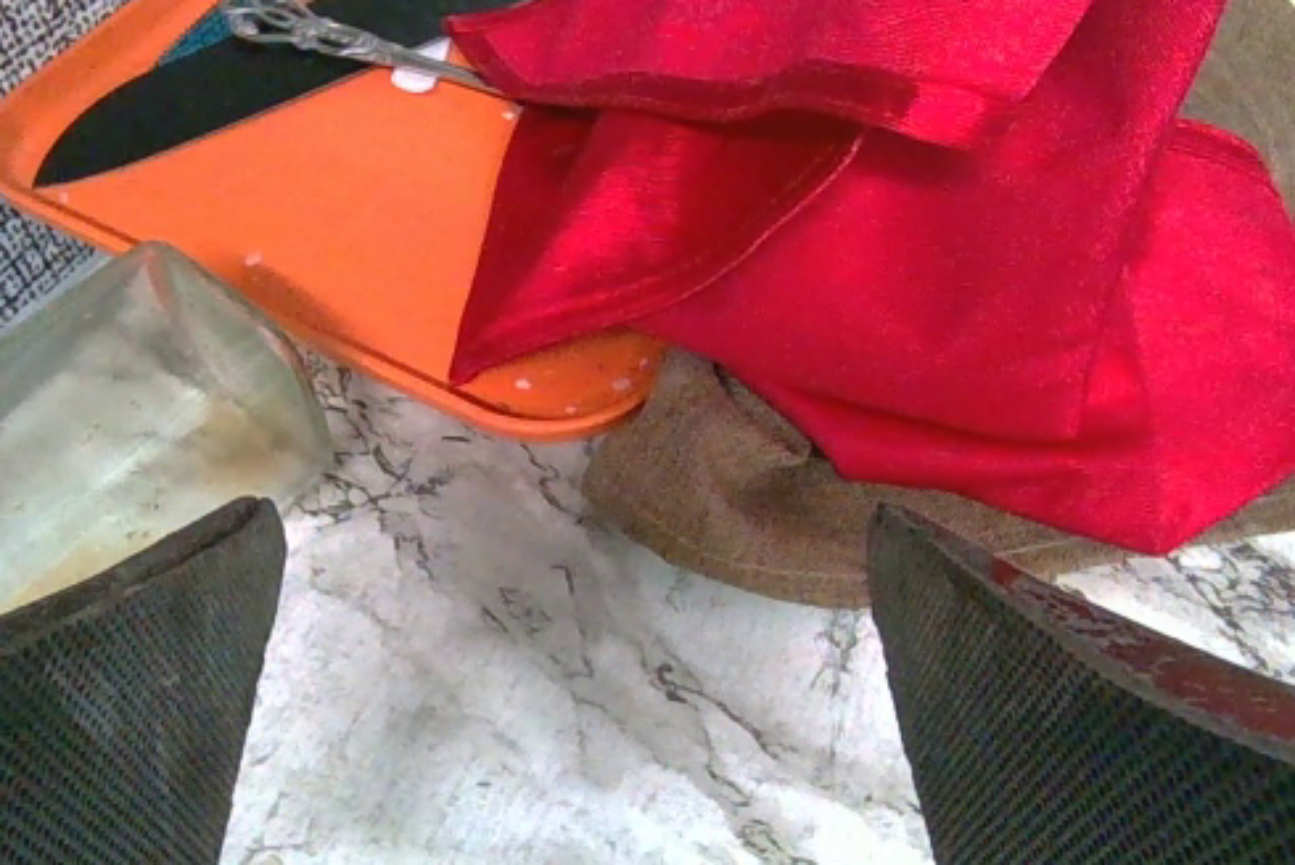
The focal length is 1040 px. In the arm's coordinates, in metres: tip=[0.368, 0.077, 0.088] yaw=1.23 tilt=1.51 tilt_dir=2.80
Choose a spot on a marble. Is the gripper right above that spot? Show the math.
Marble: at (566, 779)
Going straight down, the gripper lands at: (538, 720)
Offset right in the image ≈ 0.006 m
Offset up in the image ≈ -0.012 m
Image right, in the arm's axes = (cos(yaw), sin(yaw)) = (cos(1.23), sin(1.23)) = (0.334, 0.942)
Image up, in the arm's axes = (-sin(yaw), cos(yaw)) = (-0.942, 0.334)
Move = offset right × image right + offset up × image up = 0.006 × (0.334, 0.942) + (-0.012) × (-0.942, 0.334) = (0.013, 0.002) m
New position = tip + move = (0.368, 0.077) + (0.013, 0.002) = (0.381, 0.079) m
Distance to move = √(0.013² + 0.002²) = 0.013 m
Lined up (within 0.02 m)? 0.013 < 0.02, so yes
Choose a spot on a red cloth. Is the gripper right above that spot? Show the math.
Red cloth: at (849, 141)
Going straight down, the gripper lands at: (538, 720)
Offset right in the image ≈ 0.051 m
Offset up in the image ≈ 0.063 m
Image right, in the arm's axes = (cos(yaw), sin(yaw)) = (cos(1.23), sin(1.23)) = (0.334, 0.942)
Image up, in the arm's axes = (-sin(yaw), cos(yaw)) = (-0.942, 0.334)
Move = offset right × image right + offset up × image up = 0.051 × (0.334, 0.942) + 0.063 × (-0.942, 0.334) = (-0.042, 0.069) m
New position = tip + move = (0.368, 0.077) + (-0.042, 0.069) = (0.326, 0.146) m
Distance to move = √((-0.042)² + 0.069²) = 0.081 m
Lined up (within 0.02 m)? 0.081 ≥ 0.02, so no
